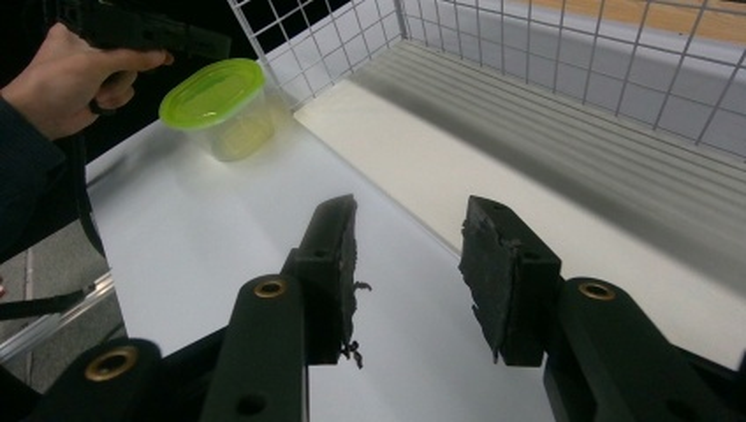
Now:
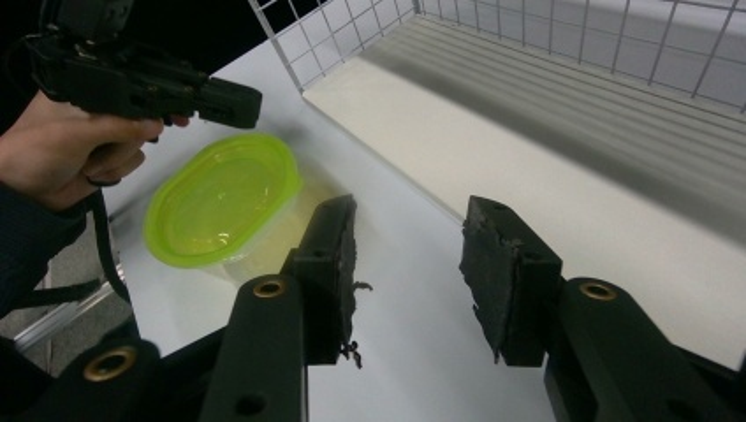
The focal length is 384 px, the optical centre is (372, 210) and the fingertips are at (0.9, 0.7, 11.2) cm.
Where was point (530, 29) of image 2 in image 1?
[509, 57]
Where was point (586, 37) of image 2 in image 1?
[559, 67]
